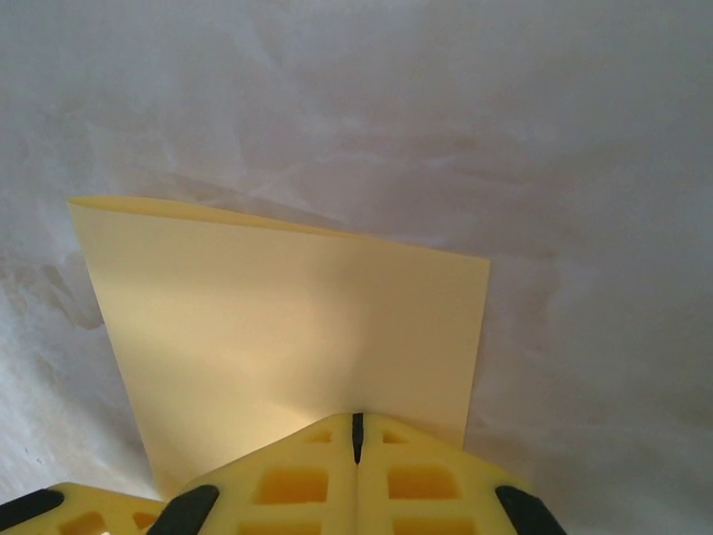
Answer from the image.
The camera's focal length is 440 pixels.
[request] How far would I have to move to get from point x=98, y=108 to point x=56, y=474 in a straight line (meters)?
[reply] About 0.181 meters.
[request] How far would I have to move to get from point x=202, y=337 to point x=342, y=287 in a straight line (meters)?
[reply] About 0.044 meters.
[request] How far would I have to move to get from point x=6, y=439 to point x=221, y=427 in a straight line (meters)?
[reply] About 0.174 meters.
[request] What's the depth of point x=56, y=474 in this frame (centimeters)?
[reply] It's about 19.8 centimeters away.
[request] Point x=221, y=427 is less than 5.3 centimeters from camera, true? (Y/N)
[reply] N.
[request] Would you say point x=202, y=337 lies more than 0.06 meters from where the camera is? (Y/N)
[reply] Y.
